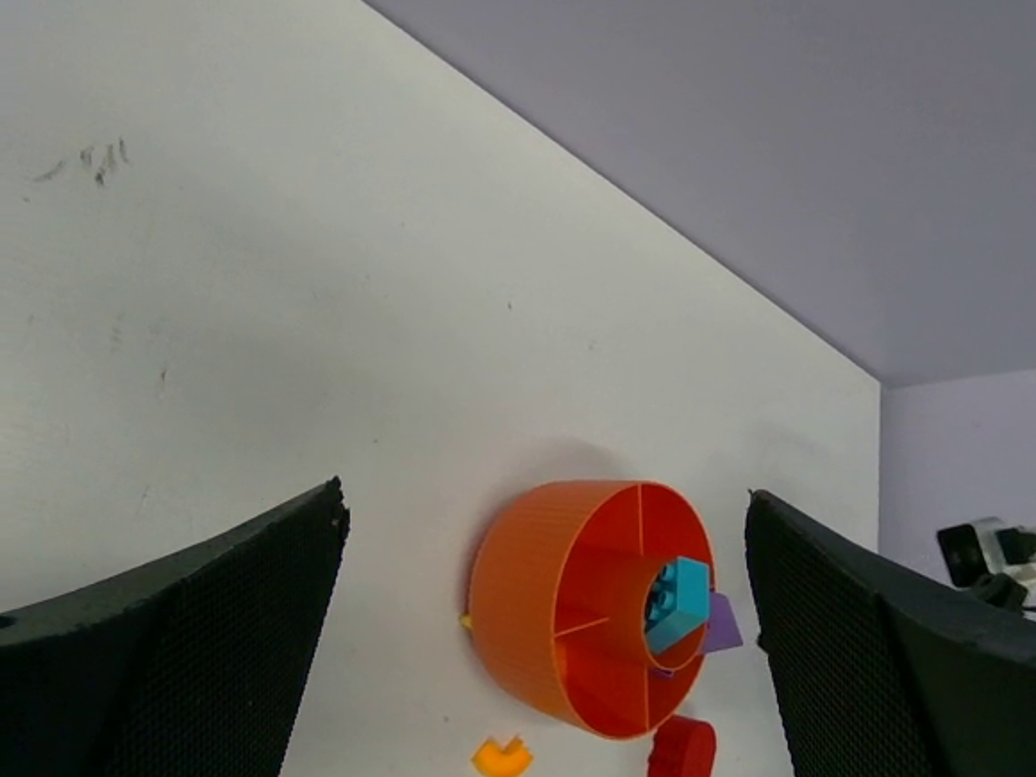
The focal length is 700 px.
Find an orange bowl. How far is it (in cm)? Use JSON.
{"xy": [590, 606], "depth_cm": 39.6}
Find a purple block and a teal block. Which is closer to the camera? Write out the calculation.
Purple block: pixel (722, 622), depth ≈ 43.4 cm
Teal block: pixel (679, 597), depth ≈ 36.1 cm
Comparison: 36.1 < 43.4
Closer: teal block
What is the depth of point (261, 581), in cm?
11.0
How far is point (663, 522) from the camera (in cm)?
46.6
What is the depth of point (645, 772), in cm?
53.3
